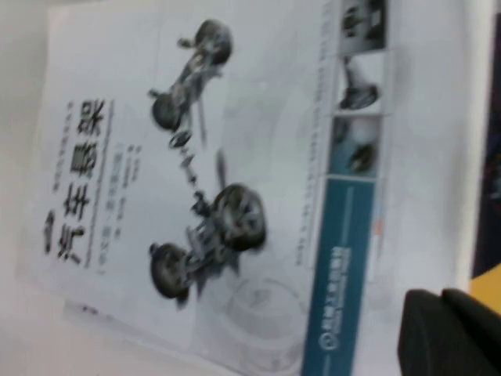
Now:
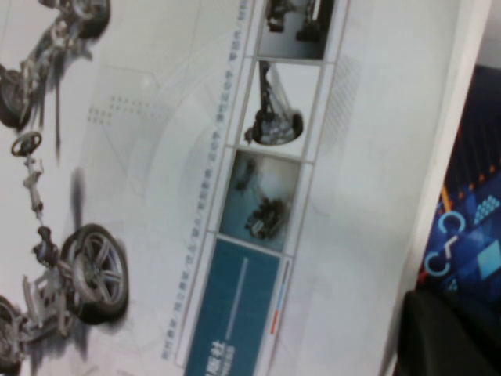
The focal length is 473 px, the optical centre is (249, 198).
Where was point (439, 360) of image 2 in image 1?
on the gripper
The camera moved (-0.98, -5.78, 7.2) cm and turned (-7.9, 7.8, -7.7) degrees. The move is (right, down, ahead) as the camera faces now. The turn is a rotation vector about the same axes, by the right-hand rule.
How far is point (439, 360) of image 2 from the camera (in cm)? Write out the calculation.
In image 1: it moves with the camera, so can't triangulate
Depth by eye ≈ 8.5 cm
